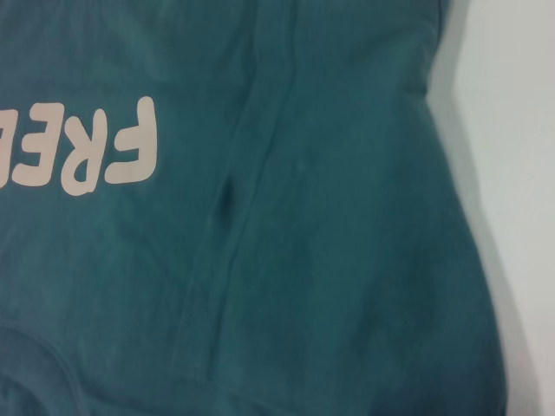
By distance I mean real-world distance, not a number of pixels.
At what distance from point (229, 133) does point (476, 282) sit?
0.14 meters

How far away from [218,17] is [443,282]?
7.24 inches

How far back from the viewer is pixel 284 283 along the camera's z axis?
236mm

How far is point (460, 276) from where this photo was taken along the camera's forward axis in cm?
20.9

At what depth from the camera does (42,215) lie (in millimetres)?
317

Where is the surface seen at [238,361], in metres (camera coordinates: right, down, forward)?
(-0.020, 0.069, 0.239)

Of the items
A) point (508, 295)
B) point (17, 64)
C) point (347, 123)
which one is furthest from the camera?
point (17, 64)

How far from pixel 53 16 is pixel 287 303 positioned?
0.841 ft

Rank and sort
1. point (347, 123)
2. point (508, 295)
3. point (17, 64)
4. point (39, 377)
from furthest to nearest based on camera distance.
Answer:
point (17, 64) > point (39, 377) > point (347, 123) > point (508, 295)

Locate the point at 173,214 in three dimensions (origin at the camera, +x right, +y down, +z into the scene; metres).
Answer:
(-0.056, 0.002, 0.274)

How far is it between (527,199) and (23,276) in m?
0.27

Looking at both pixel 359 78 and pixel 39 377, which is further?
pixel 39 377

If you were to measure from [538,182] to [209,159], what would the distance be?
0.15 m

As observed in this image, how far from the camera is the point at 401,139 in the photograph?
0.23 meters

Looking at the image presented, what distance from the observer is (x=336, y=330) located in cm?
22.1

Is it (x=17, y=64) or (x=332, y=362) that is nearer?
(x=332, y=362)

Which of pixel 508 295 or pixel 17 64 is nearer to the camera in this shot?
pixel 508 295

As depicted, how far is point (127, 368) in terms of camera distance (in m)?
0.27

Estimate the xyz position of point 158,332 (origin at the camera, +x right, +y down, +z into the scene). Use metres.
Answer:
(-0.062, 0.061, 0.263)

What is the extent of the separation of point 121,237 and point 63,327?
5.9cm

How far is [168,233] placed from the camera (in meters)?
0.27

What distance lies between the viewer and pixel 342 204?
231 mm

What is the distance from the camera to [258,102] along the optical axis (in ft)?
0.87
